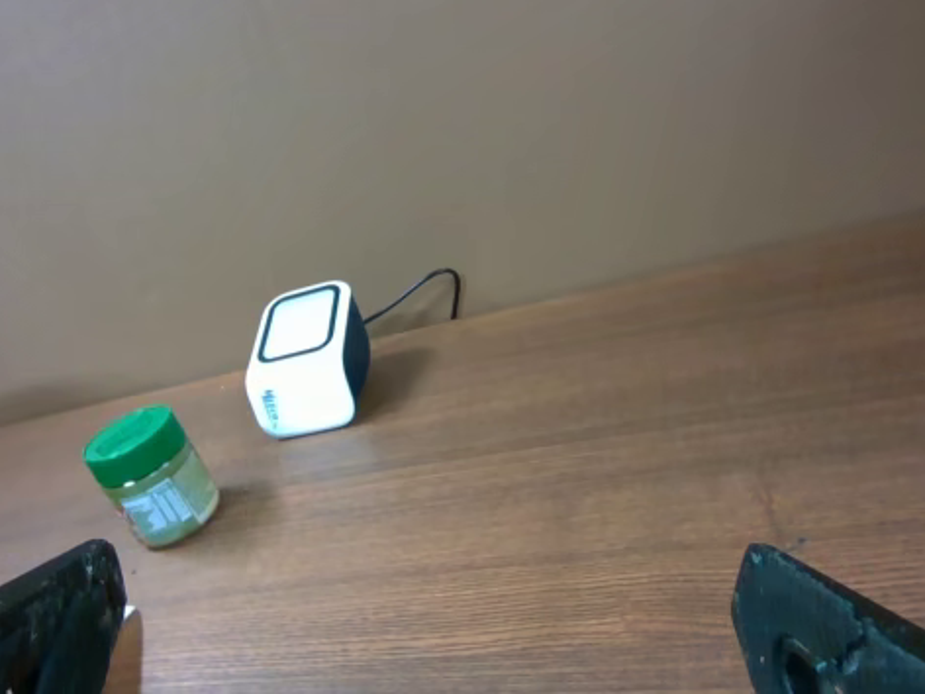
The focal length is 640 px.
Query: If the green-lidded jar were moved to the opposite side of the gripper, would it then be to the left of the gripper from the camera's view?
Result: No
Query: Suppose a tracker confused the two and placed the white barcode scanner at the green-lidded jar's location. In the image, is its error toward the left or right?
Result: Left
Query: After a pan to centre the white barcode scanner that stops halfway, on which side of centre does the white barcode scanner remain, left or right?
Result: Left
